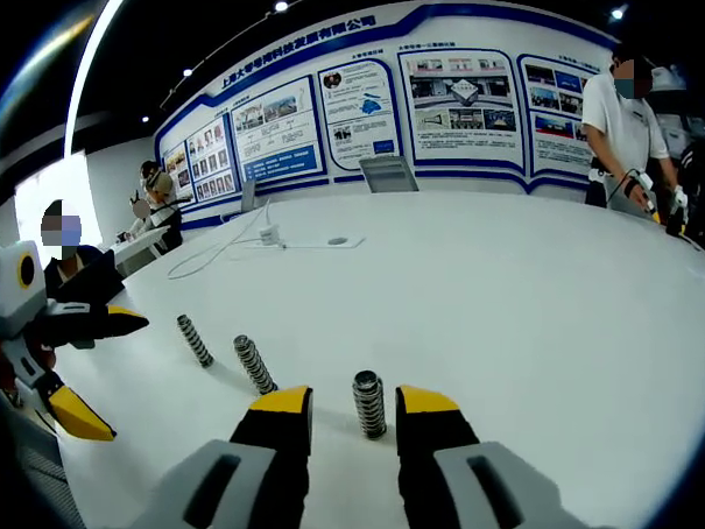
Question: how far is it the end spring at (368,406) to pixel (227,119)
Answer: Looks like 3.3 m.

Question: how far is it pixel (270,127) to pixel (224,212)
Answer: Looks like 1.4 m.

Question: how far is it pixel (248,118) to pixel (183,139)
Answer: Looks like 1.6 m.

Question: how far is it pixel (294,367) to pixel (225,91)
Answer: Looks like 3.4 m.

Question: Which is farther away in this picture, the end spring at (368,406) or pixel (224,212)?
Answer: Farther: pixel (224,212)

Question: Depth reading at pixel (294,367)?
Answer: The camera is 0.2 m from pixel (294,367).

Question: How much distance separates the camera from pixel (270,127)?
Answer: 2.3 m or so.

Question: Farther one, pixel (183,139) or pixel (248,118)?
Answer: Pixel (183,139) is farther.

